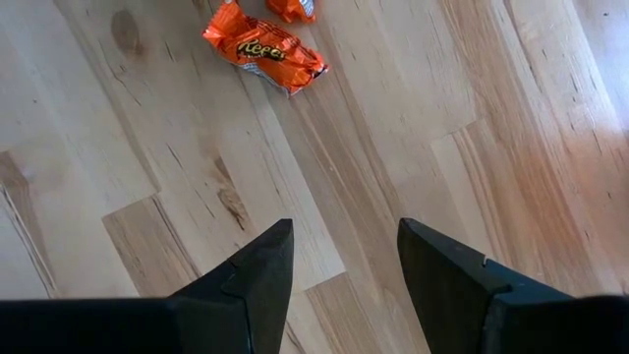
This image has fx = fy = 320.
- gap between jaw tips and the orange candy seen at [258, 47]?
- 5 in
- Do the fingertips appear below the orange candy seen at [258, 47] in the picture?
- yes
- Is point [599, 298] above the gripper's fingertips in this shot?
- no
